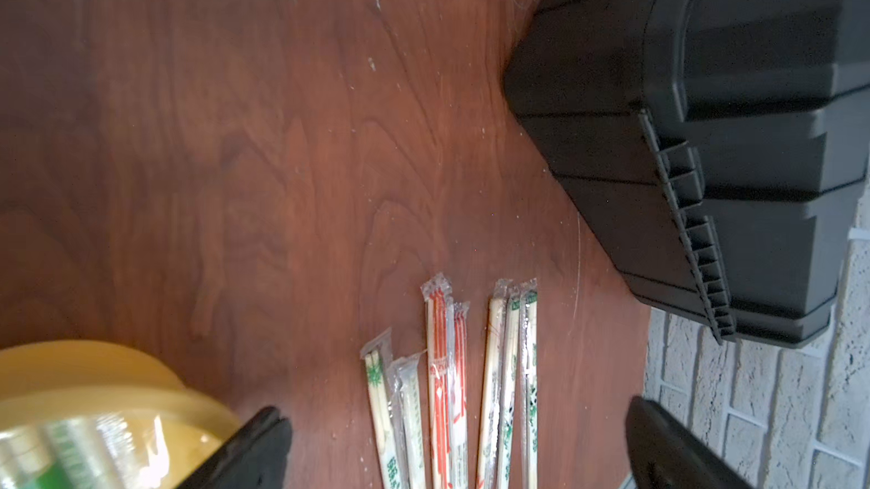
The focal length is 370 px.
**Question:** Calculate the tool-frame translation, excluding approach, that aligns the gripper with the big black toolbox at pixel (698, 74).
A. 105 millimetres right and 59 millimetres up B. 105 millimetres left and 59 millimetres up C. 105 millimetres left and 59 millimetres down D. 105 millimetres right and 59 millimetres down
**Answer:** A. 105 millimetres right and 59 millimetres up

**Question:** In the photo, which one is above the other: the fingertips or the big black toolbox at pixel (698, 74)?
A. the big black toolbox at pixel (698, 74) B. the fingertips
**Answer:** A. the big black toolbox at pixel (698, 74)

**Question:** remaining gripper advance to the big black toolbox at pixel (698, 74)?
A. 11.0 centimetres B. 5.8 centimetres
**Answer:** A. 11.0 centimetres

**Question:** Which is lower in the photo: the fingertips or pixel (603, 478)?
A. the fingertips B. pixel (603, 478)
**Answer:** B. pixel (603, 478)

